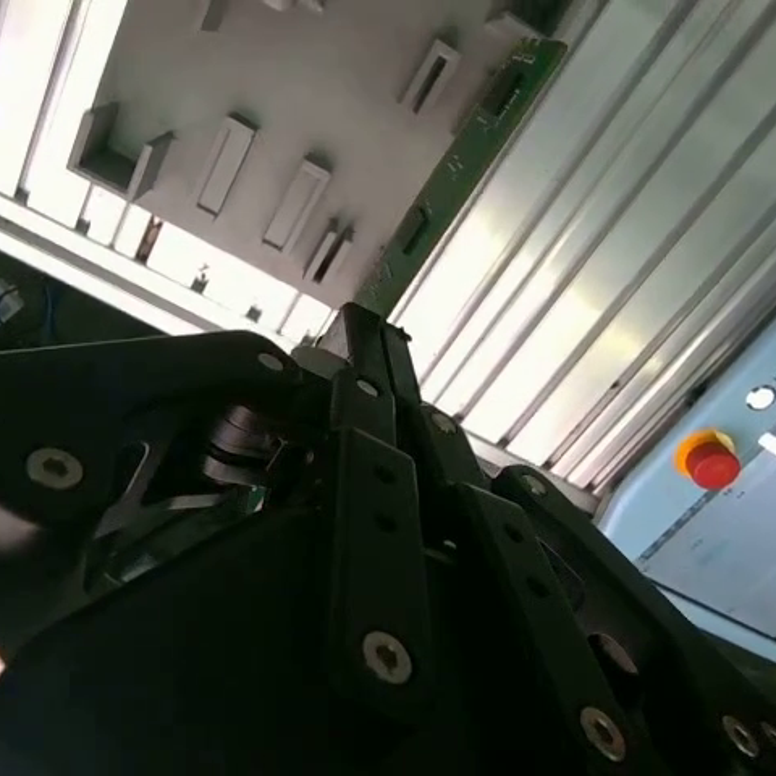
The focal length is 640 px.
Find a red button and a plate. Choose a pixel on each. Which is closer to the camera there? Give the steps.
Red button: pixel (710, 459), depth ≈ 39.8 cm
Plate: pixel (282, 97), depth ≈ 35.0 cm
Compare the depths: 35.0 < 39.8
Closer to the camera: plate
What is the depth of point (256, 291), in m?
0.414
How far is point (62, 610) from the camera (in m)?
0.070
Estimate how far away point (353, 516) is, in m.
0.083
